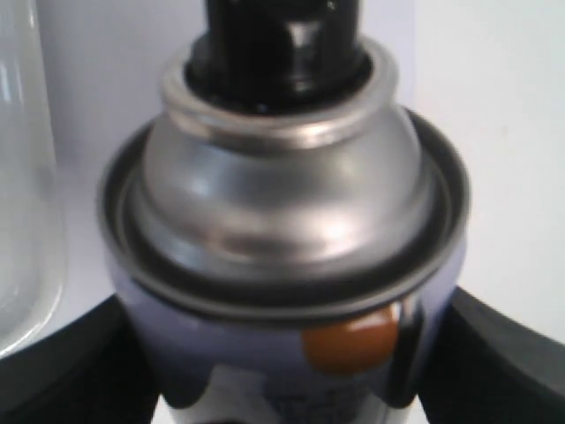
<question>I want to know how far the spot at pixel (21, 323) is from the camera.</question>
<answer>14.5 cm, roughly.</answer>
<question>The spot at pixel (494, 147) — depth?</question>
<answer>Close to 22.2 cm.</answer>
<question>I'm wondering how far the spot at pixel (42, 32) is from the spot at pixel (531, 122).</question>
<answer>About 22.5 cm apart.</answer>
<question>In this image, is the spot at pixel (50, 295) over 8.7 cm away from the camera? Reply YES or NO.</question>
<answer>YES</answer>
